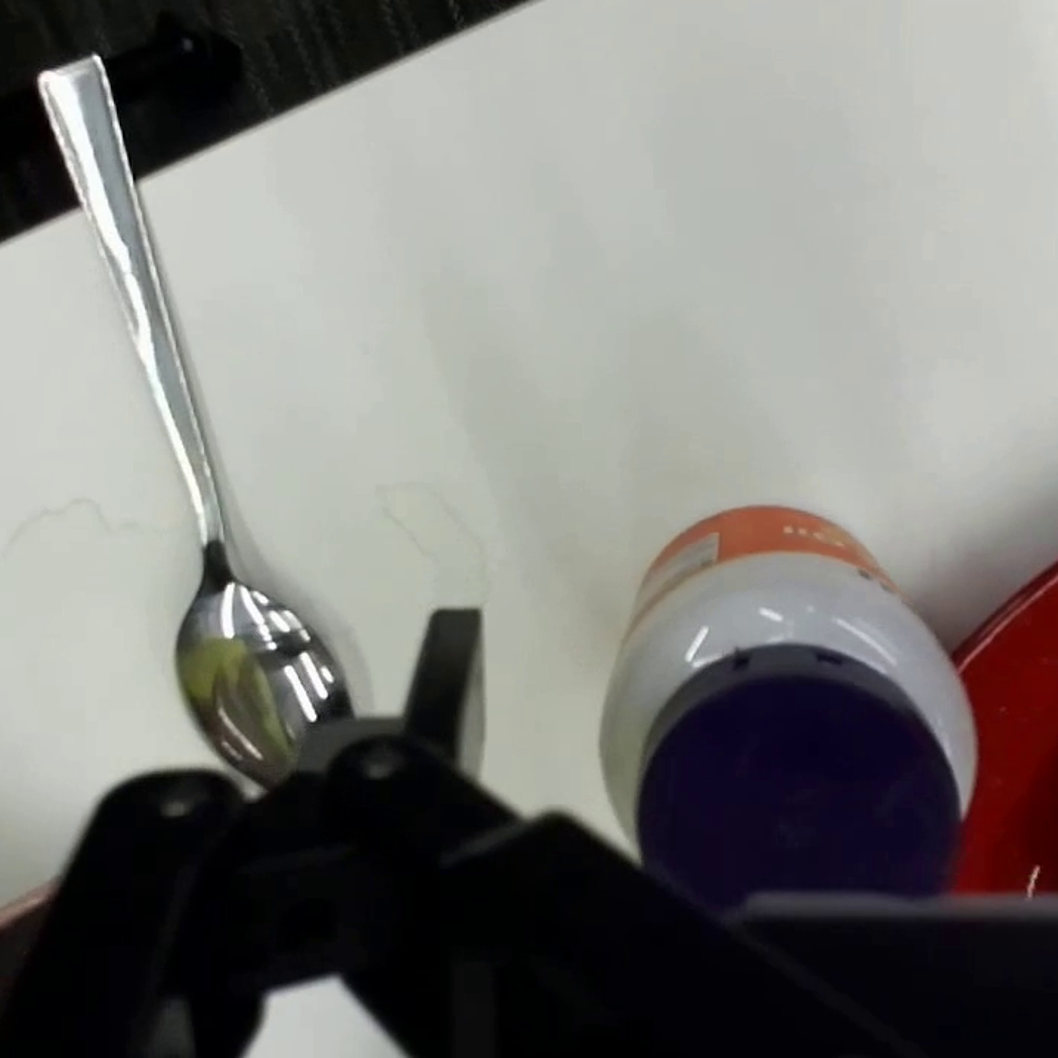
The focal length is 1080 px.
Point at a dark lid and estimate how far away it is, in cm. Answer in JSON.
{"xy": [795, 800], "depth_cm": 16.6}
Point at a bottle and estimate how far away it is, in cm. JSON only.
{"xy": [789, 729], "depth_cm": 16.5}
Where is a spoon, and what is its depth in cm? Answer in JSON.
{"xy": [257, 667], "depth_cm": 27.9}
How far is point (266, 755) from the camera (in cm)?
28.4
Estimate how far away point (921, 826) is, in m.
0.164
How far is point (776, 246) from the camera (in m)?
0.253
